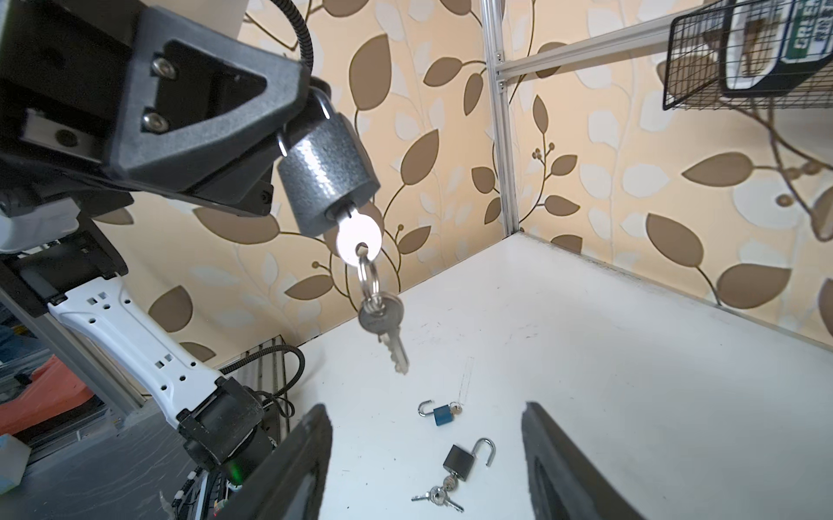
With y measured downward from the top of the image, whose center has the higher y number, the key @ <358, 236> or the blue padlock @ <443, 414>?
The blue padlock

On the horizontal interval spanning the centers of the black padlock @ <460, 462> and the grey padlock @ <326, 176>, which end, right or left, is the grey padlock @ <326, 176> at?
Left

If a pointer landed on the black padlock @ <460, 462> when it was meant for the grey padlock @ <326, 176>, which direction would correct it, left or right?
Left

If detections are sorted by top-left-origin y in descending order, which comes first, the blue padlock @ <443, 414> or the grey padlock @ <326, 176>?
The blue padlock

